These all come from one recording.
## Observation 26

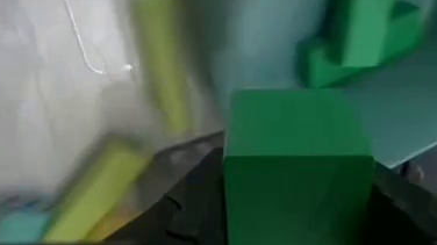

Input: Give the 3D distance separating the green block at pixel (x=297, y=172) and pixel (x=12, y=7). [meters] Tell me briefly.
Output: About 0.151 metres.
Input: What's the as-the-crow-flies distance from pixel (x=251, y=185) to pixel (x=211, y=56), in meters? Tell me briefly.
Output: roughly 0.151 metres
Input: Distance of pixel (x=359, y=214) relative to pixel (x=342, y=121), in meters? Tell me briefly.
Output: 0.021 metres or so.
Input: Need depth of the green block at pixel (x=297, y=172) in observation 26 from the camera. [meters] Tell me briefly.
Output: 0.077 metres from the camera.
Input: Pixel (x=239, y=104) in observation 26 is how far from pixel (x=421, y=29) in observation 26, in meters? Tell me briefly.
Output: Looks like 0.217 metres.
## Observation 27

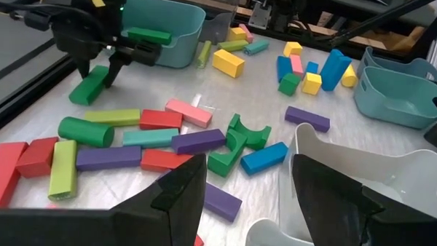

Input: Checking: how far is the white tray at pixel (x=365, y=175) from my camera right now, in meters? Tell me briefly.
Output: Looks like 0.340 metres.
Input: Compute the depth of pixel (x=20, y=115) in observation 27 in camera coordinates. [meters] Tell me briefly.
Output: Depth: 0.342 metres.
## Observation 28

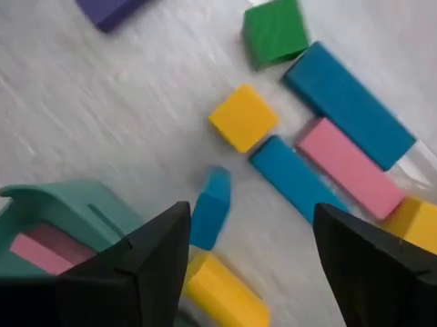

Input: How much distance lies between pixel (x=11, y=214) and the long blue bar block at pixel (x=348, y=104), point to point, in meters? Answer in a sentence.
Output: The distance is about 0.214 metres.
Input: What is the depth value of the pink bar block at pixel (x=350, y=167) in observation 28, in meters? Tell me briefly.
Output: 0.186 metres from the camera.
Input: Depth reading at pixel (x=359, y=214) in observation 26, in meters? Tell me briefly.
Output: Depth: 0.080 metres.
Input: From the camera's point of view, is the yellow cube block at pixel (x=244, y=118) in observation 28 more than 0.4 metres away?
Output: no
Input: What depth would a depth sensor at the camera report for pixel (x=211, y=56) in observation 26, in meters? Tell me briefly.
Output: About 0.221 metres.
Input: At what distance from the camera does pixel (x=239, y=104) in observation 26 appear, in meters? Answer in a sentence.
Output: I'd say 0.098 metres.
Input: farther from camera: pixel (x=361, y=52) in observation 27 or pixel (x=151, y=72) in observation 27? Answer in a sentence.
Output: I'd go with pixel (x=361, y=52) in observation 27.
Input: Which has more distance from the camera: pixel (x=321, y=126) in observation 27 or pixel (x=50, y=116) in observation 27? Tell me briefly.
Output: Pixel (x=321, y=126) in observation 27.
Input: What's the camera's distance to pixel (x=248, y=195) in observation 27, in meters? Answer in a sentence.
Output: That's 0.305 metres.
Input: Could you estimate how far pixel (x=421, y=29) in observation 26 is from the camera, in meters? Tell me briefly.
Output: Roughly 0.254 metres from the viewpoint.
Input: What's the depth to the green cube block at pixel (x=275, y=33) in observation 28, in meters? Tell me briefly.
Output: Close to 0.163 metres.
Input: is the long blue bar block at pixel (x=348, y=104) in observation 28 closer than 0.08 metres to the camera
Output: no
